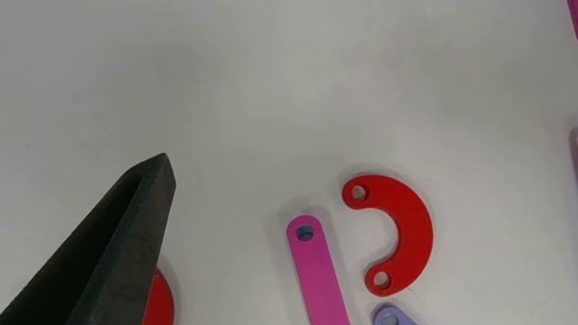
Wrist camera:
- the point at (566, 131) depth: 12.4 inches.
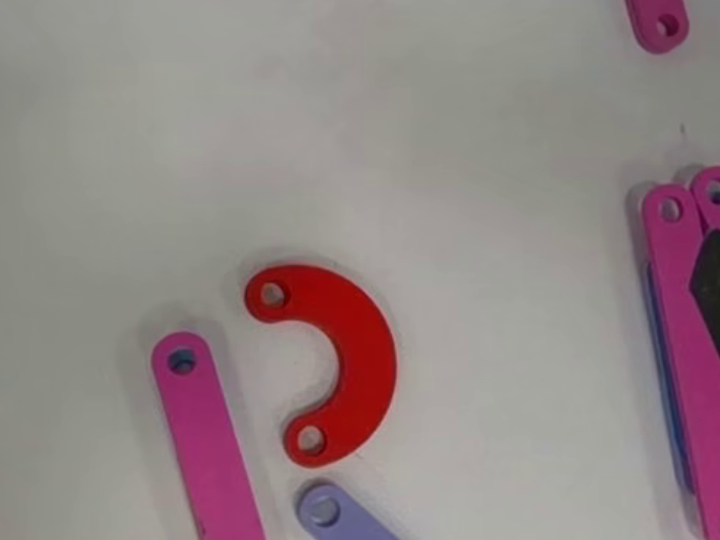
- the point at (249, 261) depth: 12.7 inches.
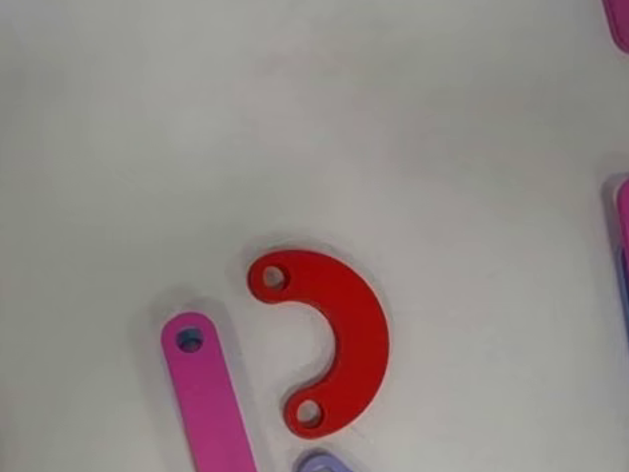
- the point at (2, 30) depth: 12.3 inches.
